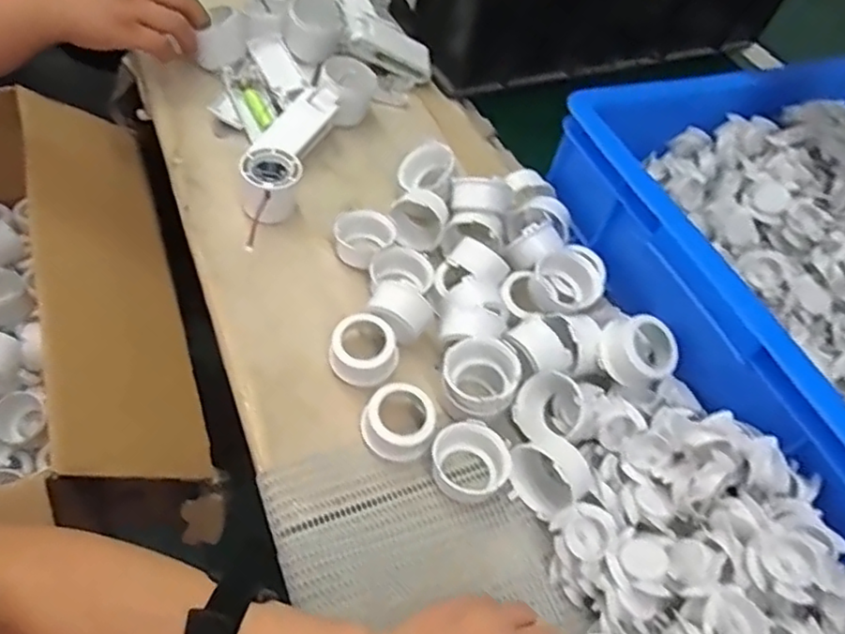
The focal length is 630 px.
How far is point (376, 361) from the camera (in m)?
0.473
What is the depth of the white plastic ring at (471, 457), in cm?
44.8
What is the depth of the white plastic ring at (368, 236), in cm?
56.1
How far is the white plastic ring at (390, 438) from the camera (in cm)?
45.8
